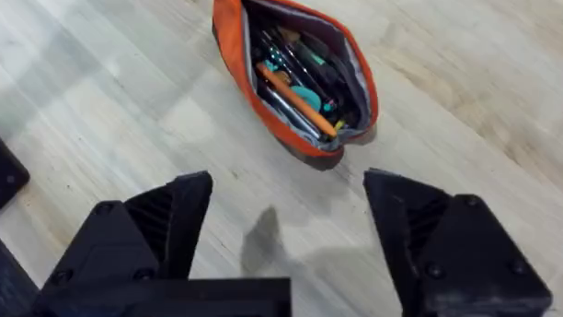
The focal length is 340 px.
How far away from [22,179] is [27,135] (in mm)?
56

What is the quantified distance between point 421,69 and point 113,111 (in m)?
0.366

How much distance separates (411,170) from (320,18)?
0.184m

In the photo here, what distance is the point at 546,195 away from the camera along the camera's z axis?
33.9 cm

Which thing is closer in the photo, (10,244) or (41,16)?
(10,244)

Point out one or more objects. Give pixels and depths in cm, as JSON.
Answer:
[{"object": "orange pen", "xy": [295, 97], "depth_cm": 33.7}]

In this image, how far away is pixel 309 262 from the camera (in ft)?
1.153

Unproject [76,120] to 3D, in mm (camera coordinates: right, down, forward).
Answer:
(-249, -47, 411)

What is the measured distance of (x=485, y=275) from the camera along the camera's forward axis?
9.7 cm

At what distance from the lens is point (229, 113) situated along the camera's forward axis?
1.288 feet

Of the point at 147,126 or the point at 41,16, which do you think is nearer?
the point at 147,126

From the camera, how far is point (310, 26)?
31.4cm

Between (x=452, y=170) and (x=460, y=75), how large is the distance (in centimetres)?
11.0

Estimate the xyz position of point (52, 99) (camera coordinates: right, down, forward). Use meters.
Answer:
(-0.284, -0.074, 0.420)

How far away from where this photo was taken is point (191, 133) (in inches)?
15.46

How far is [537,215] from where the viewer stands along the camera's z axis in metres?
0.337

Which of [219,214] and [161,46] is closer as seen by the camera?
[219,214]

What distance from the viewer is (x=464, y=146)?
1.172 ft
